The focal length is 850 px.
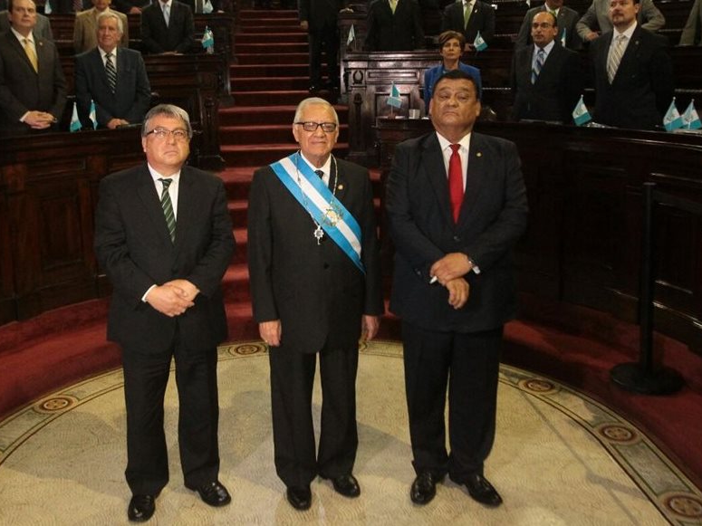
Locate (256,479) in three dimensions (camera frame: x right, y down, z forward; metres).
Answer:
(-0.35, 0.80, 3.15)

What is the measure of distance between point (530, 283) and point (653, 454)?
60.4 inches

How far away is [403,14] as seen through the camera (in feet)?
24.4

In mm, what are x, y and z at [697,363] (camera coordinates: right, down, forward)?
(1466, 425, 3648)

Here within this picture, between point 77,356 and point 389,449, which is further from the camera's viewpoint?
point 77,356

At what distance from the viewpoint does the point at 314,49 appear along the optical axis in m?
8.23

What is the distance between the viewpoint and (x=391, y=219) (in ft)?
9.39

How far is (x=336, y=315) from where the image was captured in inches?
110

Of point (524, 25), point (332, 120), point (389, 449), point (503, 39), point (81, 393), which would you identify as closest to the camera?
point (332, 120)

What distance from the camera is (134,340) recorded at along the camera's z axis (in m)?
2.74

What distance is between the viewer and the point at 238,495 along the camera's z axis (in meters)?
3.02

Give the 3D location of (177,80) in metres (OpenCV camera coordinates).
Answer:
(-1.31, -1.38, 6.41)

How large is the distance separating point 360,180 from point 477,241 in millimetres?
432

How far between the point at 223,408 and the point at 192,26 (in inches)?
170

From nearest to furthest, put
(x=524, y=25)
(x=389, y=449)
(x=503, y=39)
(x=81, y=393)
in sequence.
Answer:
(x=389, y=449) < (x=81, y=393) < (x=524, y=25) < (x=503, y=39)

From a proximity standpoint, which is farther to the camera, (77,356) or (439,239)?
(77,356)

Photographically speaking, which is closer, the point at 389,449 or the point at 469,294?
the point at 469,294

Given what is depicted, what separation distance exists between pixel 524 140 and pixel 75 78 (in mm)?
2770

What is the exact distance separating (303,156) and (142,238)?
58 centimetres

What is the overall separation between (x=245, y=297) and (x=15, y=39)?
196 cm

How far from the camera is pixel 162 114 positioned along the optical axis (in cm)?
260

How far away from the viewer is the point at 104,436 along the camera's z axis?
3.53 m

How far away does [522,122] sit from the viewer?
4.69m
